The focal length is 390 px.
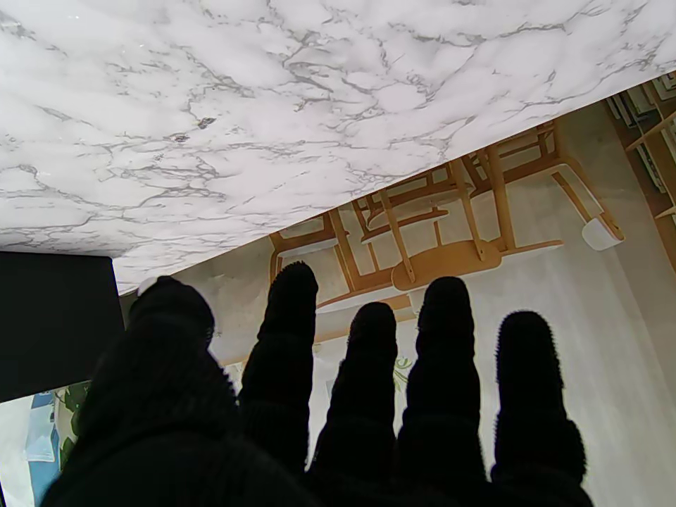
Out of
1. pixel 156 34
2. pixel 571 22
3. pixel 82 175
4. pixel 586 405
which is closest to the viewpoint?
pixel 156 34

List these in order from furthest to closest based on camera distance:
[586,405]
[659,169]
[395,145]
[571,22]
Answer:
1. [659,169]
2. [586,405]
3. [395,145]
4. [571,22]

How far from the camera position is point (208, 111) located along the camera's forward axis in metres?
0.25

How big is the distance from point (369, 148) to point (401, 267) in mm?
323

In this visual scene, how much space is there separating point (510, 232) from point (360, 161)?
342 mm

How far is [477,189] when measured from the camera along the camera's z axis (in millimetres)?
642

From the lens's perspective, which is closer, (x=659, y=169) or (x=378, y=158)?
(x=378, y=158)

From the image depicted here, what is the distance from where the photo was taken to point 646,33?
28.1 cm

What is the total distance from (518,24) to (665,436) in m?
0.58

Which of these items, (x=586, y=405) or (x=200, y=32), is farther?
(x=586, y=405)

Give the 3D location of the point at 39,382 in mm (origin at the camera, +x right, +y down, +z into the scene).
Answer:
(-308, 134, 397)

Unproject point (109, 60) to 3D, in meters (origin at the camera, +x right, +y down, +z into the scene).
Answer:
(-0.109, -0.092, 0.189)

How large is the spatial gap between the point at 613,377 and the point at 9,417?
2095 millimetres

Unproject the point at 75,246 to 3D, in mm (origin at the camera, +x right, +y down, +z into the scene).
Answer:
(-291, -7, 433)

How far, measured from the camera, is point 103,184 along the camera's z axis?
0.31m

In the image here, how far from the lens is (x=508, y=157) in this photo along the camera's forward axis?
2.093ft

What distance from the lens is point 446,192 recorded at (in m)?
0.65

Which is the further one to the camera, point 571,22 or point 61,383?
point 61,383

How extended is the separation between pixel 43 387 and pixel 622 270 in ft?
2.48

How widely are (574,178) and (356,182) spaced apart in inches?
15.15

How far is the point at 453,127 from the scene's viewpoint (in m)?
0.37

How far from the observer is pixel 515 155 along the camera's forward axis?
635 millimetres

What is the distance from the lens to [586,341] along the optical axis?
0.55 meters
